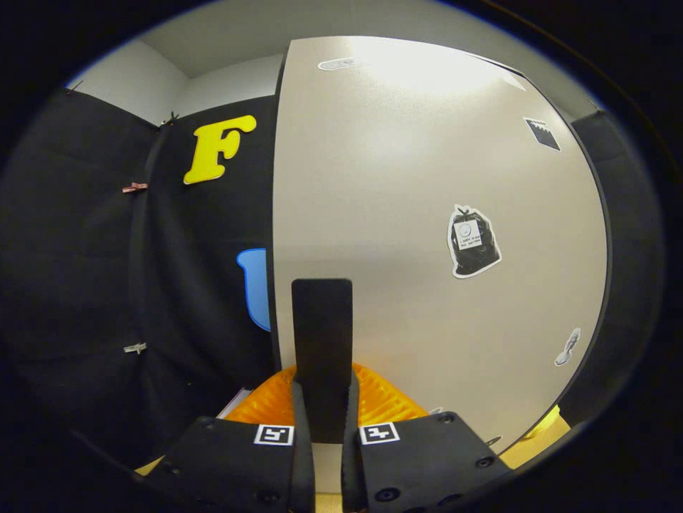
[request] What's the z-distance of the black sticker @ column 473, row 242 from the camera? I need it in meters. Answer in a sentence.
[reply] The black sticker @ column 473, row 242 appears at a camera distance of 0.136m.
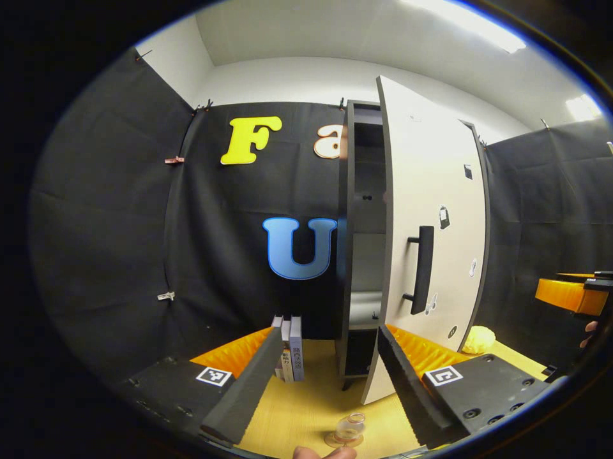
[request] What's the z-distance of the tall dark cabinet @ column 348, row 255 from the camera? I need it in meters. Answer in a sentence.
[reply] The tall dark cabinet @ column 348, row 255 appears at a camera distance of 0.417m.
